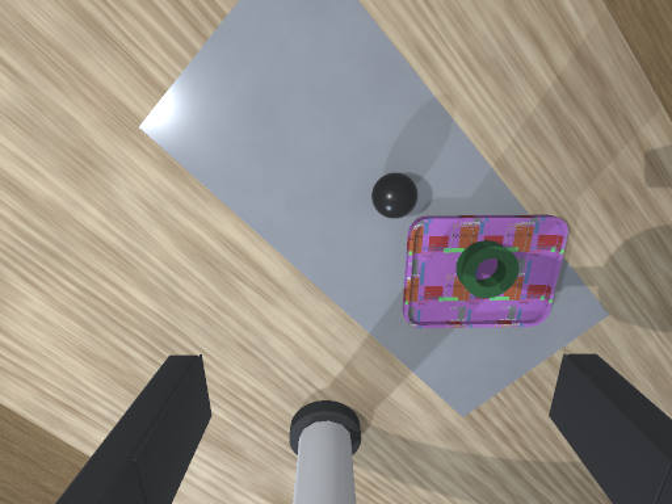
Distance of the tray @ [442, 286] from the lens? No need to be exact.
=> Looks like 38cm.
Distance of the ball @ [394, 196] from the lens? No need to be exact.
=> Looks like 30cm.
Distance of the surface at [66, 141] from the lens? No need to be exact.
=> Looks like 32cm.
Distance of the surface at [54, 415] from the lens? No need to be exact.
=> Looks like 43cm.
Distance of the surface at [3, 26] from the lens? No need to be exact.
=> Looks like 29cm.
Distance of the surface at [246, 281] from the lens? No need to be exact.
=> Looks like 38cm.
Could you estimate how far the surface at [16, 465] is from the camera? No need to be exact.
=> It's 142cm away.
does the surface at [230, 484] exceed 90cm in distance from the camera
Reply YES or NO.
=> NO
